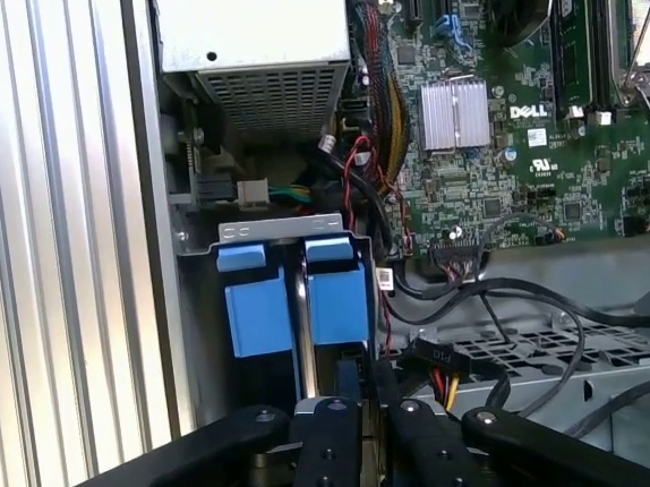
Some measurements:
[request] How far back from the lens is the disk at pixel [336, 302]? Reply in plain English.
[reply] About 16.5 centimetres.
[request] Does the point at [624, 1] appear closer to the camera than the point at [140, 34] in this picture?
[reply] no
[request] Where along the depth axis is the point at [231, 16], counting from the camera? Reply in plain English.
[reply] The depth is 15.0 centimetres.
